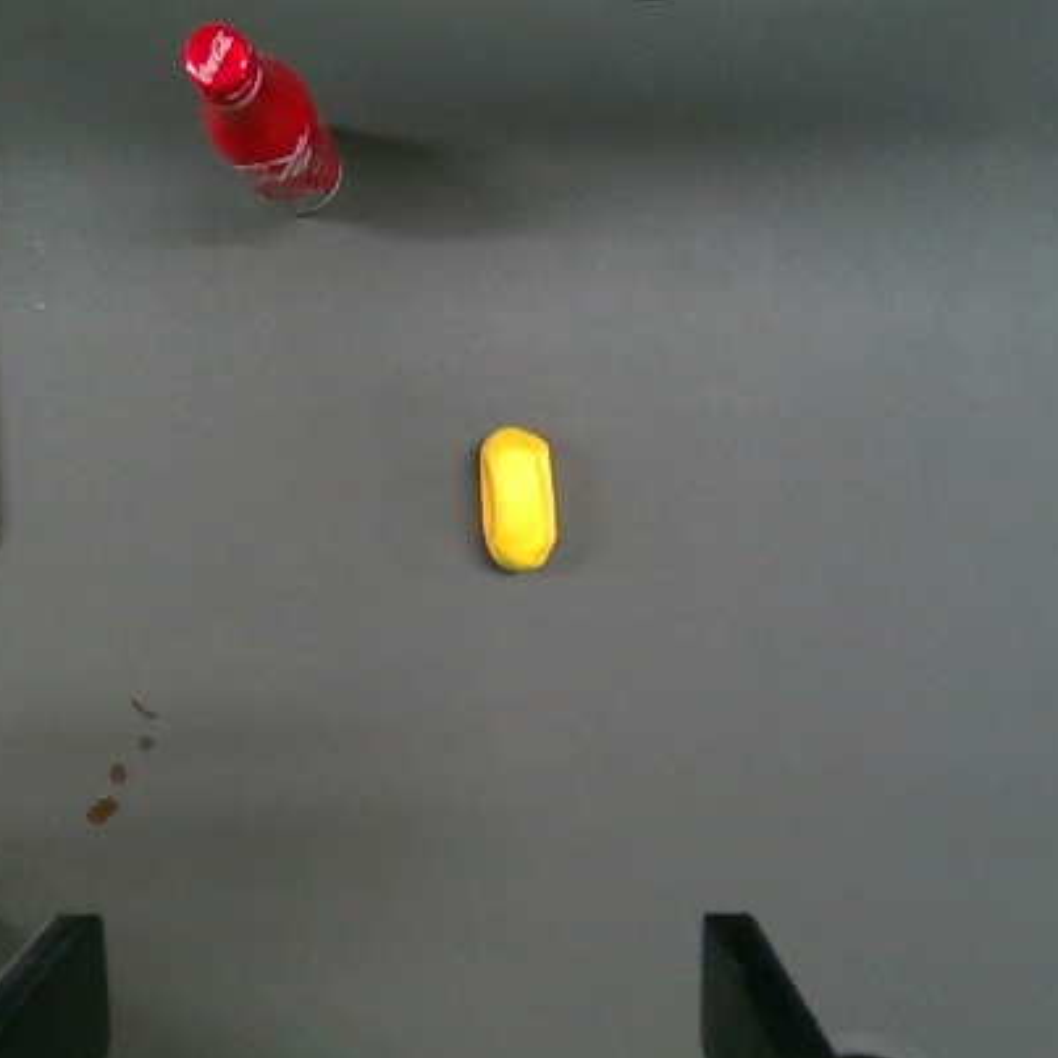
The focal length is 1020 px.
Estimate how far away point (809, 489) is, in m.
0.613
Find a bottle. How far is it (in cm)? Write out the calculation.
Position in the image: (266, 127)
Edges: (223, 154), (299, 78)
Size in pixels = √((299 − 223)² + (154 − 78)²) = 107 px
Actual size ≈ 4.9 cm
Distance from the camera = focal length × actual size ÷ size in pixels = 1020 × 4.9 ÷ 107 = 46.7 cm
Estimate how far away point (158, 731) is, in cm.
64.0
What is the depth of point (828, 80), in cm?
57.5
